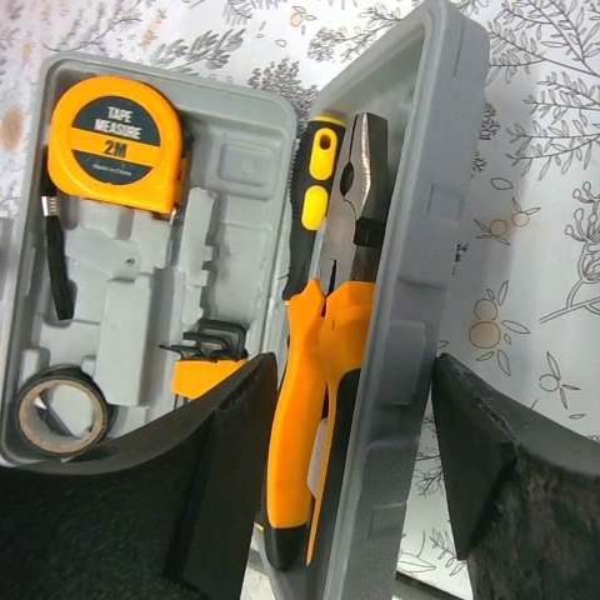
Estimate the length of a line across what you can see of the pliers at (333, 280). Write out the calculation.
Actual size ≈ 15.5 cm
Edges: (284, 569), (363, 112)
Size in pixels = √((363 - 284)² + (569 - 112)²) = 464 px
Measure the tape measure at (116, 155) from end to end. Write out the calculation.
Actual size ≈ 5.7 cm
Edges: (106, 202), (133, 80)
Size in pixels = √((133 - 106)² + (202 - 80)²) = 125 px
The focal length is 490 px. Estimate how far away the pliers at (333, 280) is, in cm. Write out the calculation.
Distance = focal length × actual size / size in pixels = 490 × 15.5 / 464 = 16.4 cm
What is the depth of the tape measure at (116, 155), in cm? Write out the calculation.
Distance = focal length × actual size / size in pixels = 490 × 5.7 / 125 = 22.3 cm
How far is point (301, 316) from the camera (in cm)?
16.6
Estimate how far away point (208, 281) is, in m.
0.247
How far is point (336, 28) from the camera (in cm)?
24.2
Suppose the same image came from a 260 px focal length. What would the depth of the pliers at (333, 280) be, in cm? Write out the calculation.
Distance = focal length × actual size / size in pixels = 260 × 15.5 / 464 = 8.7 cm
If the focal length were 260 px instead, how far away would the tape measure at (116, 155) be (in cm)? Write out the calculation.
Distance = focal length × actual size / size in pixels = 260 × 5.7 / 125 = 11.9 cm
